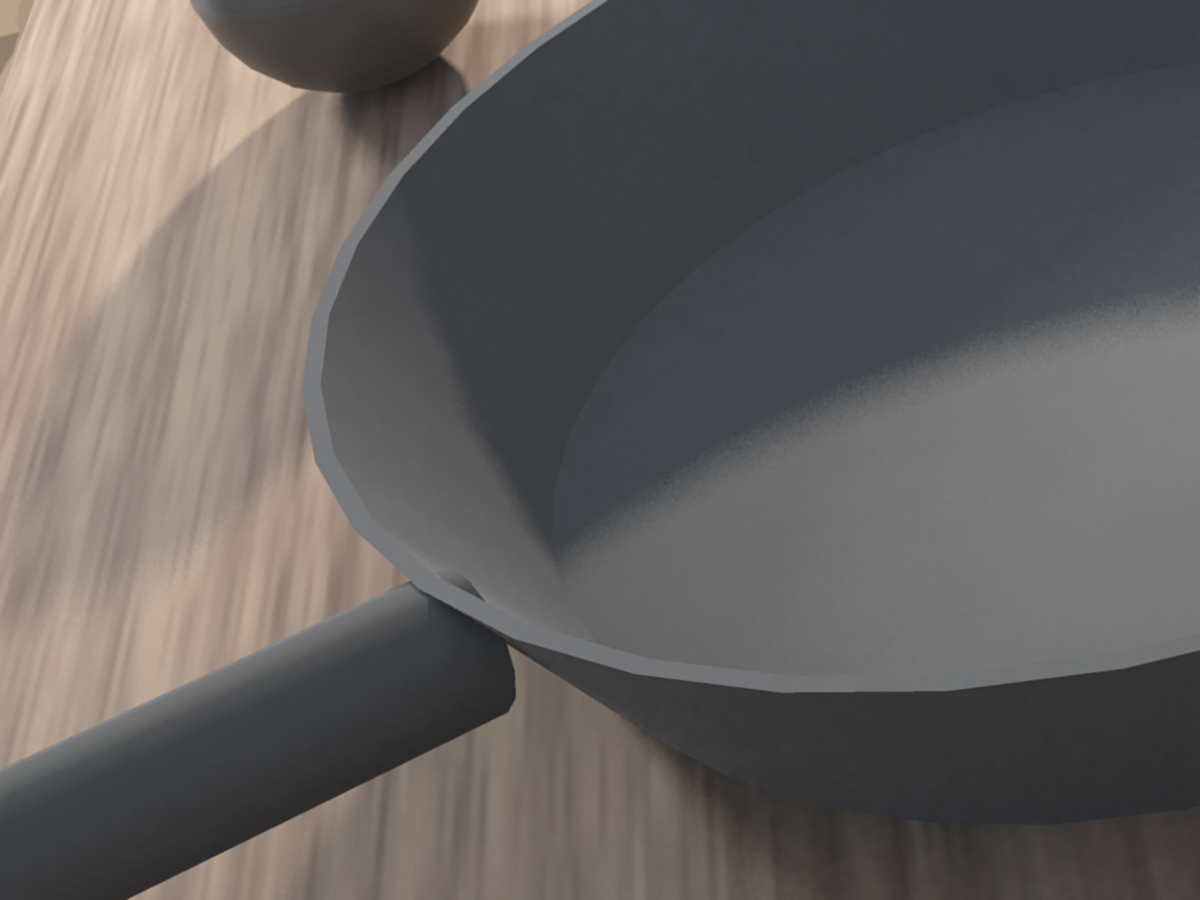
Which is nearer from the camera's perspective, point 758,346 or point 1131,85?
point 758,346

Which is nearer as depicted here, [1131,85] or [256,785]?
[256,785]

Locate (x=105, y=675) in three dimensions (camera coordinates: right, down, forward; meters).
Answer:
(-0.081, 0.037, 0.491)

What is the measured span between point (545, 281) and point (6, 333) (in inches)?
5.49

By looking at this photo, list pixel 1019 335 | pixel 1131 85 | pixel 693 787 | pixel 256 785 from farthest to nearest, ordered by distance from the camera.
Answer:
pixel 1131 85, pixel 1019 335, pixel 693 787, pixel 256 785

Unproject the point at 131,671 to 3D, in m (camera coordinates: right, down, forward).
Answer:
(-0.076, 0.036, 0.489)

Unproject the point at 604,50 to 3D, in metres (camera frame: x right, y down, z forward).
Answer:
(0.001, -0.070, 0.531)

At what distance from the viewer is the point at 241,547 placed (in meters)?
0.509

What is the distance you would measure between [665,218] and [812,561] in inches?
3.92

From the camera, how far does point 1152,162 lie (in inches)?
20.20

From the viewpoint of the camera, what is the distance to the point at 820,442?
475 mm

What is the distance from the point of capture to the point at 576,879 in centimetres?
41.5

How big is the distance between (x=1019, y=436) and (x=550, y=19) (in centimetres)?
21.4

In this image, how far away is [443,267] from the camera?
49.8 cm

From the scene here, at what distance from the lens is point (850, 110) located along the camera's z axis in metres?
0.543

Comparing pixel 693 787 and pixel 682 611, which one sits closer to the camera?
pixel 693 787

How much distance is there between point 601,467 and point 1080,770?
13.2 cm

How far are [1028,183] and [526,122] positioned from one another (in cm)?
8.7

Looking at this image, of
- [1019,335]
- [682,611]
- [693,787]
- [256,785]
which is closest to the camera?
[256,785]

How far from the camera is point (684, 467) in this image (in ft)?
1.579

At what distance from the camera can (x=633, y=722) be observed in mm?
427

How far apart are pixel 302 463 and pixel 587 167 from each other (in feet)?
0.235

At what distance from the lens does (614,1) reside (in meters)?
0.533
